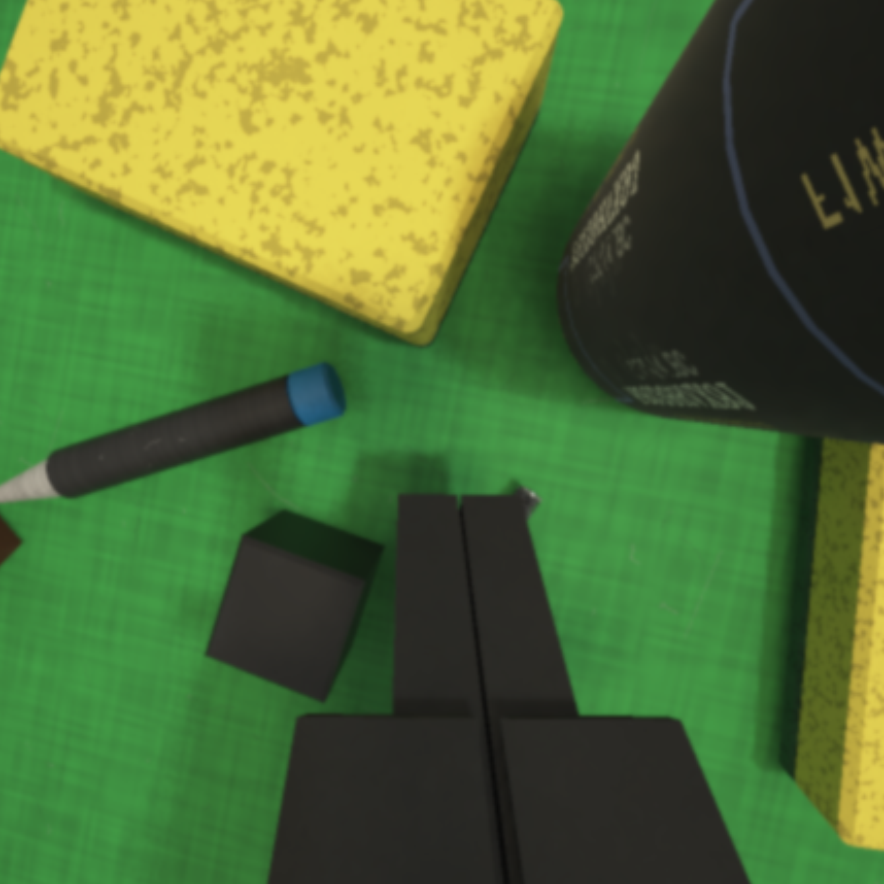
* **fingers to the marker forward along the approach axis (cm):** 4.0
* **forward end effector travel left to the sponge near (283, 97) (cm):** 5.1
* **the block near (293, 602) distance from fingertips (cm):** 4.6
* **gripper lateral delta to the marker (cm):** left: 6.9
